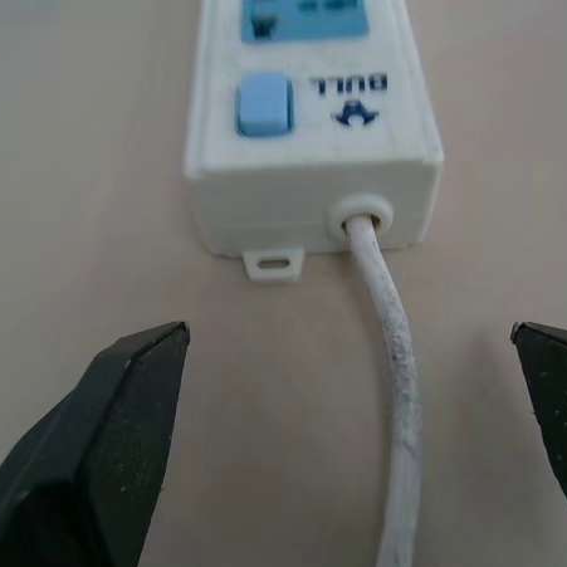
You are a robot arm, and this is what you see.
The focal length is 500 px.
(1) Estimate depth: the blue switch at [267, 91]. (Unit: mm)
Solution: 116 mm
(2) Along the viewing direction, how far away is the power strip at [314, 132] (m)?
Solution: 0.112 m
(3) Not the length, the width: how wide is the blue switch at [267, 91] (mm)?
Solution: 12 mm
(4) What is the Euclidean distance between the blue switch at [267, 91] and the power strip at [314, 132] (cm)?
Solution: 1.6 cm
